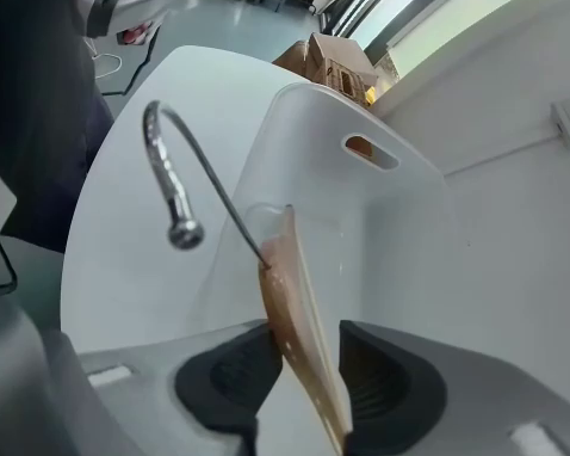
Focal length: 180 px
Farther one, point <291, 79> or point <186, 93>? point <291, 79>
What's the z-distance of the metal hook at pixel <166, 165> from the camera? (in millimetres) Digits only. 308
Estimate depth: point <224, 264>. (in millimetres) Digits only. 311
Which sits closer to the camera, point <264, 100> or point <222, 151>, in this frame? point <222, 151>
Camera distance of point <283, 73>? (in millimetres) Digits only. 447
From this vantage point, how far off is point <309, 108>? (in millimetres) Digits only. 142
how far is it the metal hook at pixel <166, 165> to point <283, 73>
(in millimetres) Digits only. 426
